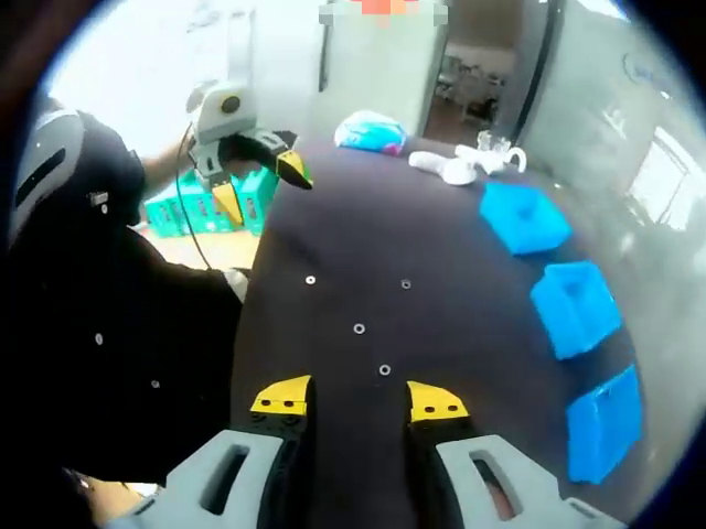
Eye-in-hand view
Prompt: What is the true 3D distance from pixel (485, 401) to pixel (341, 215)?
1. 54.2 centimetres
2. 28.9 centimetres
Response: 2

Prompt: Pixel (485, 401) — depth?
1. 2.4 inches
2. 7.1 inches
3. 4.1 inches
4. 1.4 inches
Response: 2

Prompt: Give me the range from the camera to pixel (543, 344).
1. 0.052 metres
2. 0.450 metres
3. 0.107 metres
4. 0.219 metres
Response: 4

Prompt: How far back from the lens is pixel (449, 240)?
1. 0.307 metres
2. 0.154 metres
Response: 1

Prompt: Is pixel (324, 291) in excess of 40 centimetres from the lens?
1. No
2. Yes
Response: 1

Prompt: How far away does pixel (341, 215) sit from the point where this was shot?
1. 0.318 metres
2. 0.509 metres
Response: 1

